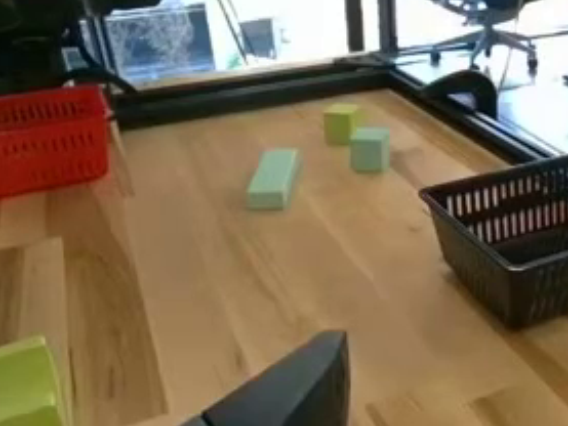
Query: What's the extra depth of pixel (562, 48) beyond pixel (15, 285)?
Result: Pixel (562, 48) is farther by 3.401 metres.
Query: Calculate the distance from pixel (562, 48) to pixel (15, 285).
Result: 4.034 metres
Query: What depth does the camera see pixel (187, 166) at?
Result: Roughly 0.646 metres from the viewpoint.
Query: Which sits closer to the camera, pixel (536, 193) or pixel (550, 5), in this frame?
Result: Going with pixel (536, 193).
